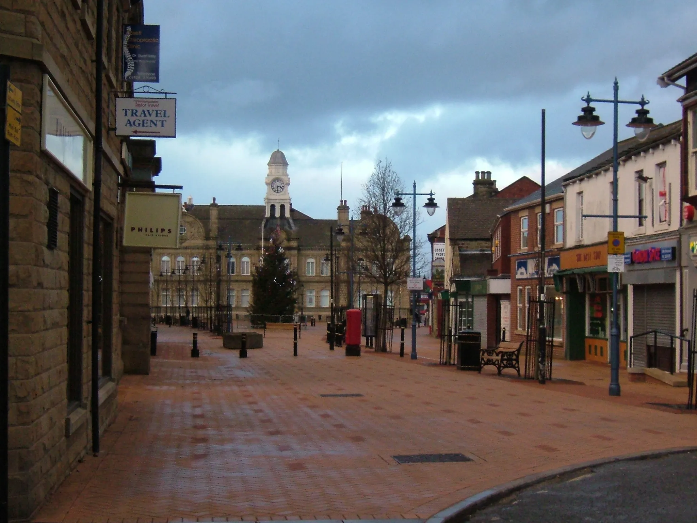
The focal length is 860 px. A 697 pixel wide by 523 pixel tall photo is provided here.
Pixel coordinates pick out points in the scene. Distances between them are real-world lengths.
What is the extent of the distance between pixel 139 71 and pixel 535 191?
28473 millimetres

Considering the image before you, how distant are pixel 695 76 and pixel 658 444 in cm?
1337

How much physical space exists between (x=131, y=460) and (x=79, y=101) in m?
4.36

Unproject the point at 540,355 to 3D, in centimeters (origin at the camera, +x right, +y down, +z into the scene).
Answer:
(493, 240, 2194)

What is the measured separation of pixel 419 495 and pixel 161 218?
271 inches

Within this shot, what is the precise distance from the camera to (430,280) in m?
52.3

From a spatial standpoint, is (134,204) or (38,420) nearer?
(38,420)

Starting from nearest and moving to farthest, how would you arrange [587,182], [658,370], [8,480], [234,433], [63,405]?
[8,480], [63,405], [234,433], [658,370], [587,182]

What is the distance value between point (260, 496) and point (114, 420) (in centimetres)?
606

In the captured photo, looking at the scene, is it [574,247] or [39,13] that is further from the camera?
[574,247]

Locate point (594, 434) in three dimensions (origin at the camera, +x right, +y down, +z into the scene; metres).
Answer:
(3.66, 2.59, 12.77)

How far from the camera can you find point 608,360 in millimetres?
30594

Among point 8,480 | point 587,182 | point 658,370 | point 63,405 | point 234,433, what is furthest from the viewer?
point 587,182

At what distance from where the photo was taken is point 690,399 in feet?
52.6

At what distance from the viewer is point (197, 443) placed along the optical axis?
1202 cm

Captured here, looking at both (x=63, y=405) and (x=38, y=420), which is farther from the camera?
(x=63, y=405)

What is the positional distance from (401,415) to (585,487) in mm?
6145

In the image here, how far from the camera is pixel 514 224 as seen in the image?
40750 mm

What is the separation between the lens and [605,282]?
30.9 metres

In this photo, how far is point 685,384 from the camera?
69.2ft

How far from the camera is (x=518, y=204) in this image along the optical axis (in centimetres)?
4034

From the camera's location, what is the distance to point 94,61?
11.2 m

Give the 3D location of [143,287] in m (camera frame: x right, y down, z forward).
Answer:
(-5.94, 0.74, 24.73)
